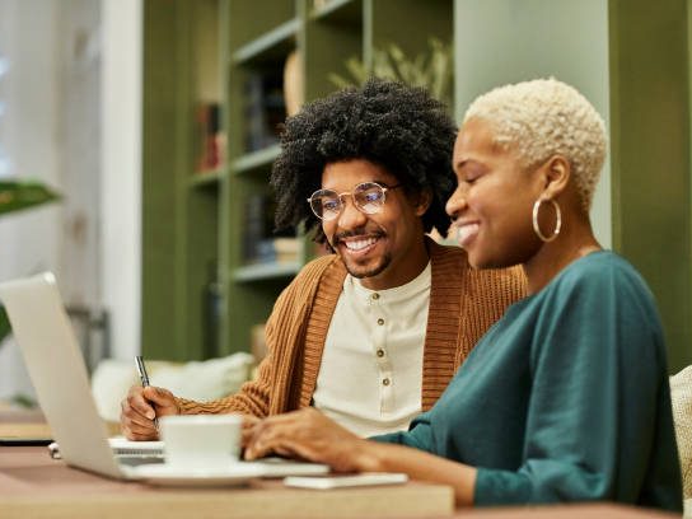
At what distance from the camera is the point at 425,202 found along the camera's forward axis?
2041 millimetres

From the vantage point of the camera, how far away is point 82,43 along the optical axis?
20.8ft

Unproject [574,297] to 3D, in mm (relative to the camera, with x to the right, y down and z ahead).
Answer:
(253, 42, 1144)

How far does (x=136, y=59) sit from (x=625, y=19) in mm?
3400

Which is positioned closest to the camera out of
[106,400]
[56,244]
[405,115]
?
[405,115]

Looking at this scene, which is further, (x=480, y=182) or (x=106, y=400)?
(x=106, y=400)

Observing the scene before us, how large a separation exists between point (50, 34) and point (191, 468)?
6.00 meters

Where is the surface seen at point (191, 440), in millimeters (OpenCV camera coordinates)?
(-147, 172, 985)

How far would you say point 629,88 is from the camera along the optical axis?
2.17m

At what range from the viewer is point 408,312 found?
1.98 meters

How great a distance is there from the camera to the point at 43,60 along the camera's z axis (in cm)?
649

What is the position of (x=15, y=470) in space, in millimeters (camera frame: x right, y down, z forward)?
(-398, 254, 1252)

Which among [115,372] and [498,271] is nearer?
[498,271]

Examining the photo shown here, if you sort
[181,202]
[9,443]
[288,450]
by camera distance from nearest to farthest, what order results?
[288,450]
[9,443]
[181,202]

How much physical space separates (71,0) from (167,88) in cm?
182

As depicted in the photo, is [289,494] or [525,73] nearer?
[289,494]

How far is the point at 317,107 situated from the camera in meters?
2.07

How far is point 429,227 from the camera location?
2115mm

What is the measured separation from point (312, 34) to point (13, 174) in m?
3.31

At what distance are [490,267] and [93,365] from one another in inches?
179

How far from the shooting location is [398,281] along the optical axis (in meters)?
2.01

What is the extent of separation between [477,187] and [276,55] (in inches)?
124

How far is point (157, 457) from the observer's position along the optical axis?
130 cm
